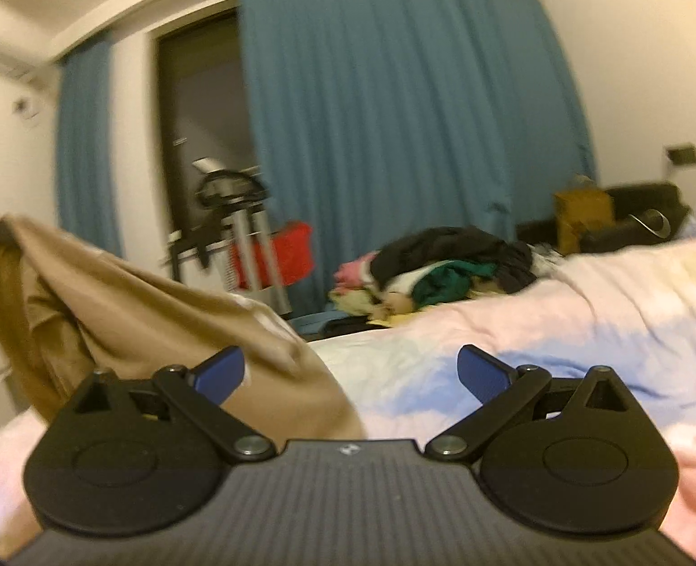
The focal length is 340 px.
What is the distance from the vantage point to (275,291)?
116.6 cm

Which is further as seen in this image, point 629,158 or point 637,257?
point 629,158

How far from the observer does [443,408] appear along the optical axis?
0.953ft

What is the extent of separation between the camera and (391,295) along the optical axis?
1.094 metres

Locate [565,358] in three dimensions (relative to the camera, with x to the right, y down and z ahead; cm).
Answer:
(23.2, 8.3, 29.8)

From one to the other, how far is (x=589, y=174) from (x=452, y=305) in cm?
161.2

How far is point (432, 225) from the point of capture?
1.474 m

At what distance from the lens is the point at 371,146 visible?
1.407 meters

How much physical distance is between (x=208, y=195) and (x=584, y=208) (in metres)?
1.470

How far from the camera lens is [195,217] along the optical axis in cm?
166.4

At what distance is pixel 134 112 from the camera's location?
55.67 inches

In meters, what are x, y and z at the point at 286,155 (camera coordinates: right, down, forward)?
(-0.274, -0.564, 1.401)

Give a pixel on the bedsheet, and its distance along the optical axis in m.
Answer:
[504,350], 0.362 m

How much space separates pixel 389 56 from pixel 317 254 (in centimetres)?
100.9

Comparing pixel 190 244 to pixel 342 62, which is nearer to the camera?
pixel 342 62

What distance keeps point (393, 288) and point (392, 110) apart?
0.850m

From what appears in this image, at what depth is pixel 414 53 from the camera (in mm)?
1315
